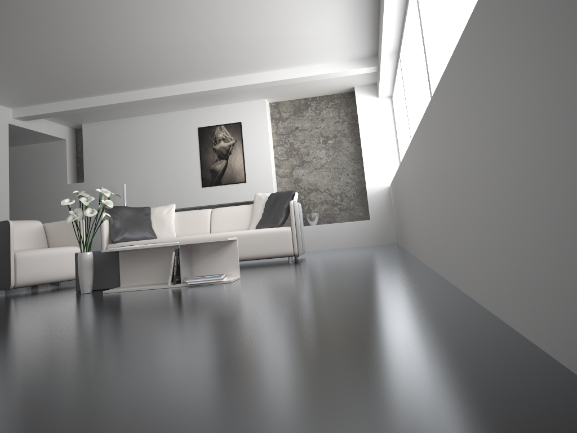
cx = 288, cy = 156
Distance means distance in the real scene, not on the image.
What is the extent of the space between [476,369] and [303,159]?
281 inches

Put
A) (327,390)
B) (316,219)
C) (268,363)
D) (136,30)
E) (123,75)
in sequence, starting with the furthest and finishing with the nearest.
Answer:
(316,219) → (123,75) → (136,30) → (268,363) → (327,390)

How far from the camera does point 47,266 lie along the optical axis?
4627 mm

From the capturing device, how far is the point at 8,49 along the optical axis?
525 cm

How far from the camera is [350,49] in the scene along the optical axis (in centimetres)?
621

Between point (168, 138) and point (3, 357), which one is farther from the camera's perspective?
point (168, 138)

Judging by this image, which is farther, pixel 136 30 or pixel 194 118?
pixel 194 118

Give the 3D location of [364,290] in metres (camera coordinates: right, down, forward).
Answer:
(0.38, 0.66, 2.44)

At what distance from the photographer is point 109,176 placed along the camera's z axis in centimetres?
838

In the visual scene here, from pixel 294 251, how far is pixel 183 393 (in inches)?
171

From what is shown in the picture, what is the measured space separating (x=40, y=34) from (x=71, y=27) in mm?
356

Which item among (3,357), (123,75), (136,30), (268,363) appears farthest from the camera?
(123,75)

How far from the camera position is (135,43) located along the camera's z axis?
5.40 metres

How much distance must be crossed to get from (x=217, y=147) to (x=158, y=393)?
23.5 ft

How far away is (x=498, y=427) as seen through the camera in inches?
28.9

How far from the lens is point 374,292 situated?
231cm

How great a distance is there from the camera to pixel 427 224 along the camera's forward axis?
10.1 feet

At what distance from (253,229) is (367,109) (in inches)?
119

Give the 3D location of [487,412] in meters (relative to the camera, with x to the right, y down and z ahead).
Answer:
(0.32, 0.41, 0.79)

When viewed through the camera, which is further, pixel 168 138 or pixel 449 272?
pixel 168 138

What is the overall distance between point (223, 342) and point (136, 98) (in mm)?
6013

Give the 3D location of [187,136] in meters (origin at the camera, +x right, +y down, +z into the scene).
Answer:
(-1.68, -0.35, 8.25)

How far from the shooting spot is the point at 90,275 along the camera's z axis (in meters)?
3.81
